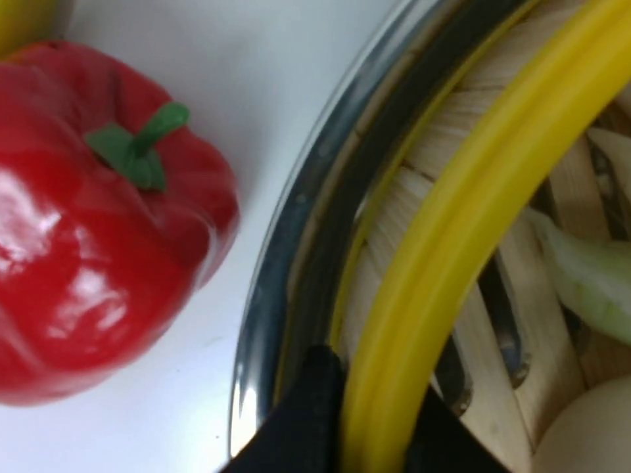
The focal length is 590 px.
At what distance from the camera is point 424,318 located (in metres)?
0.080

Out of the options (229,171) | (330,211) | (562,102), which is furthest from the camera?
(229,171)

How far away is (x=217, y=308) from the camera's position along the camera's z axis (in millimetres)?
178

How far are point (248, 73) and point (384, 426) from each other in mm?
117

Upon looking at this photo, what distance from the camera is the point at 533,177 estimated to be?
7.6cm

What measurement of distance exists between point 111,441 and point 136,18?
0.409 ft

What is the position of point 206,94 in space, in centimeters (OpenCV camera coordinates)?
(-3.1, -4.0, 17.0)

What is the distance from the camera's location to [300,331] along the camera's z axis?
132 millimetres

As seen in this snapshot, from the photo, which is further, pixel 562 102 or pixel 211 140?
pixel 211 140

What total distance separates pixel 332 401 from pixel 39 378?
7.3cm

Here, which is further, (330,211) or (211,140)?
(211,140)

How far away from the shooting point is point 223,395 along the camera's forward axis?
0.597 ft

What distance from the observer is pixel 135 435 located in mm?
184

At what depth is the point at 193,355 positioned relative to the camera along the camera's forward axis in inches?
7.09

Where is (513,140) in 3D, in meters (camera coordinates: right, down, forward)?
(0.025, -0.012, 0.075)

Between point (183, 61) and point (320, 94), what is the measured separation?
0.039m

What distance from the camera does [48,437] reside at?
0.186 m

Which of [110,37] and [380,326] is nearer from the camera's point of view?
[380,326]

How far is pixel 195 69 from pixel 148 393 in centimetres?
9.7

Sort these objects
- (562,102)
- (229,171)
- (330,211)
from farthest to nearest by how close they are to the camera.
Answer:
1. (229,171)
2. (330,211)
3. (562,102)

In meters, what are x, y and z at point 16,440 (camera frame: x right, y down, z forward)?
(-0.091, 0.062, 0.187)

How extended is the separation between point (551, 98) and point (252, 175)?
0.111 m

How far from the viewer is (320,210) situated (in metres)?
0.129
